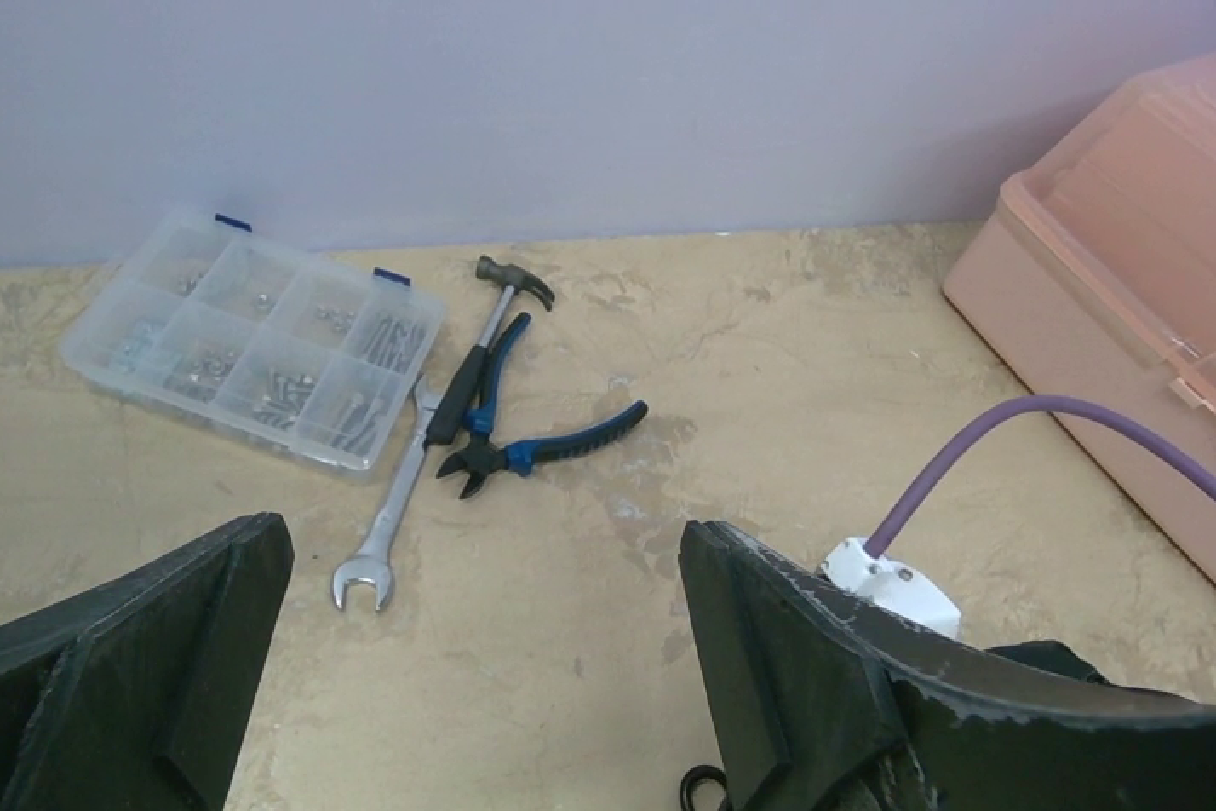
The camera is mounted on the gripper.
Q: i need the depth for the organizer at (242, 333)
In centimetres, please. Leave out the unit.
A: 46.3
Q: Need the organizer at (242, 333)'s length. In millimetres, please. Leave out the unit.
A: 200
